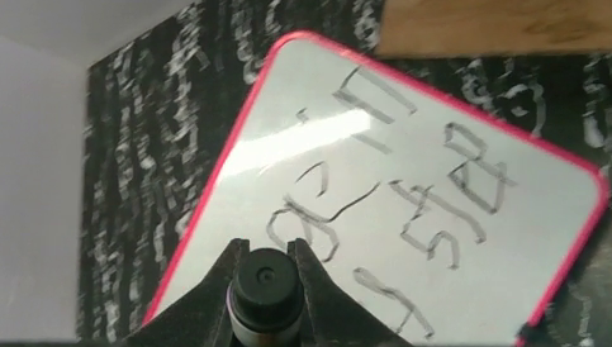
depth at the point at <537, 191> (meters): 0.423
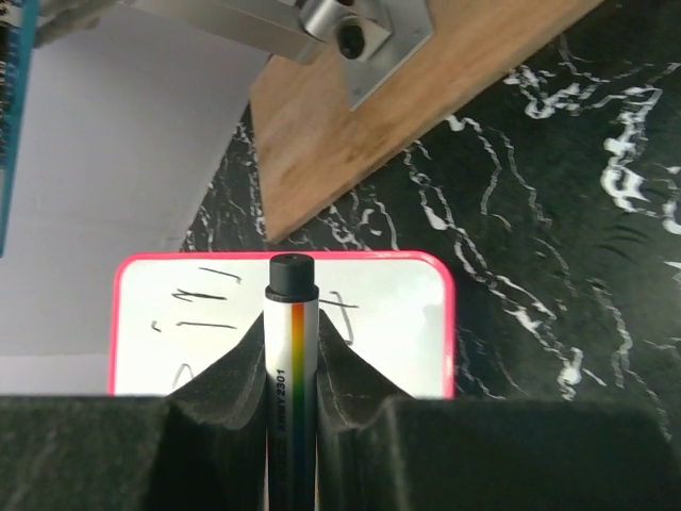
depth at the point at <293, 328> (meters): 0.091
